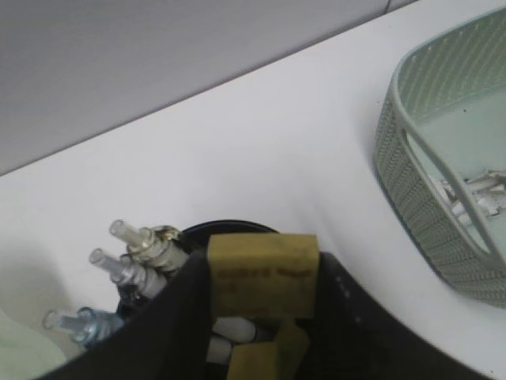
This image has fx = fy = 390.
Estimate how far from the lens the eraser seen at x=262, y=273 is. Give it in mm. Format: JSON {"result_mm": 108}
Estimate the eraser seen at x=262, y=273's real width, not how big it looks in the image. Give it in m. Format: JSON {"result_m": 0.030}
